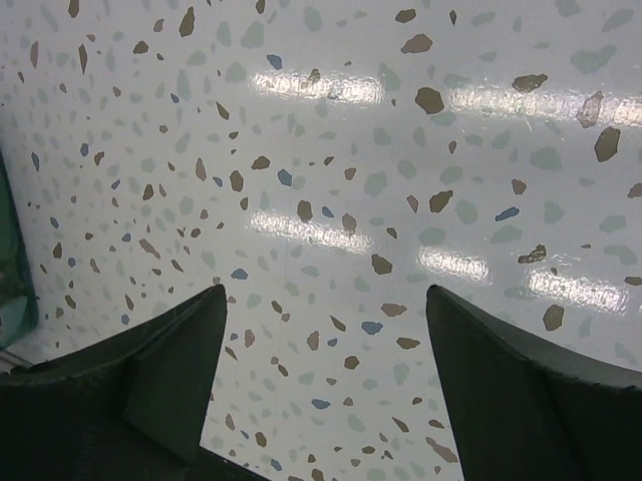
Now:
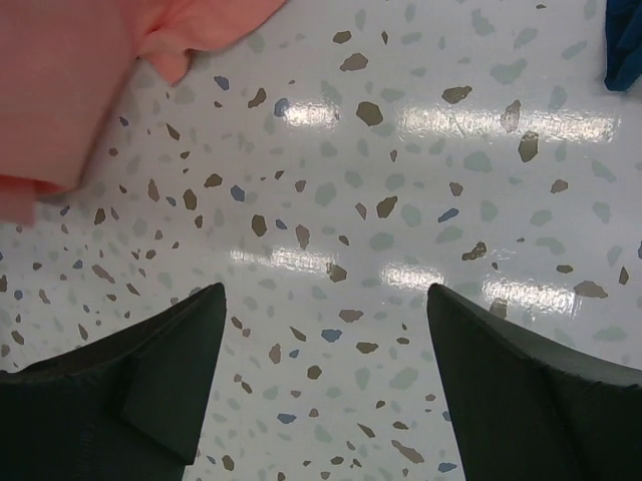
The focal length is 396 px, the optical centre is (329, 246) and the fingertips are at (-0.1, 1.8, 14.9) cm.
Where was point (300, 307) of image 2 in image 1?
[341, 297]
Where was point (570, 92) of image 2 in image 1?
out of view
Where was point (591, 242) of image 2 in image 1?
out of view
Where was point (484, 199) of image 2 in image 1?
[548, 200]
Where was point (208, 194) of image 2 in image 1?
[254, 177]
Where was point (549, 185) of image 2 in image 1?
[626, 189]
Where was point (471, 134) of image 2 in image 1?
[542, 128]
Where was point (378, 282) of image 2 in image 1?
[425, 278]
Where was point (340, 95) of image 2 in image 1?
[399, 80]
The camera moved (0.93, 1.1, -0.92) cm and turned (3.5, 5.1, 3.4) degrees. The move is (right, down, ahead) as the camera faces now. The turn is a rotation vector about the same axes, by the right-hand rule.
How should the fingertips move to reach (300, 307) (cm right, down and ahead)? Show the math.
Match in image 1: (341, 297)
Lens distortion: small
Without the rotation = (341, 297) rotated by (-3.5, -5.1, -3.4) degrees = (309, 322)
Disparity in y = 322 - 307 = 15 px
Pixels from centre = 322 - 246 = 76 px
Depth = (focal length × move down - pixels from centre × move ahead) / disparity = (396 × 1.1 - 76 × (-0.92)) / 15 = (435.6 - (-69.92)) / 15 = 505.52 / 15 = 33.7 cm
Right of the camera = (x - centre x) × depth / focal length = (300 - 329) × 33.7 / 396 = -2.5 cm
Down from the camera = (y - centre y) × depth / focal length = (307 - 246) × 33.7 / 396 = 5.2 cm
From the fingertips = (right, down, depth) - fingertips = (-2.5, 5.2, 33.7) - (-0.1, 1.8, 14.9) = (-2.4, 3.4, 18.8) cm
Would the fingertips close on that exact spot? no
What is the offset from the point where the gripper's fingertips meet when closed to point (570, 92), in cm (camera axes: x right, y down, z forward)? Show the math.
Match in image 1: out of view, so can't triangulate
Depth by eye ≈ 25.1 cm
Right of the camera ≈ 15.5 cm
Down from the camera ≈ -9.9 cm
From the fingertips = (right, down, depth) - fingertips = (15.5, -9.9, 25.1) - (-0.1, 1.8, 14.9) = (15.6, -11.7, 10.2) cm
Would the fingertips close on that exact spot? no
